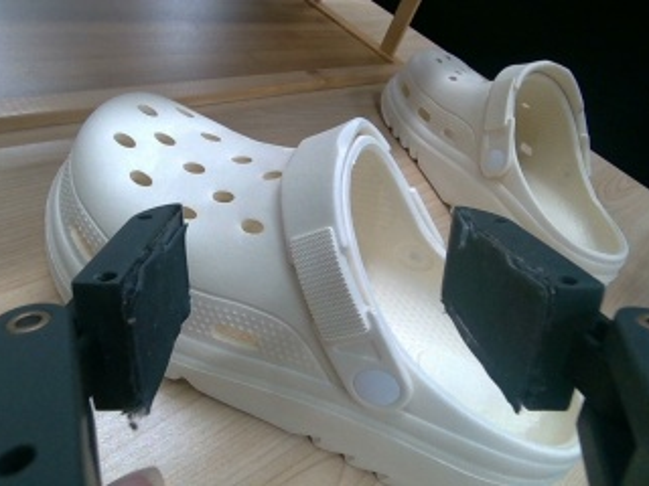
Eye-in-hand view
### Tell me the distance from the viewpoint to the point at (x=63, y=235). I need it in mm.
approximately 172 mm

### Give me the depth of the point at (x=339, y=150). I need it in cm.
approximately 15.6 cm

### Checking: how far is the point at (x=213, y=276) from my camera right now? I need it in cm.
approximately 15.6 cm

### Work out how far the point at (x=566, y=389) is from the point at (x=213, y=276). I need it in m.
approximately 0.112 m

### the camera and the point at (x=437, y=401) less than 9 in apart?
yes

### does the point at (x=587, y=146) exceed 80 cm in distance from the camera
no

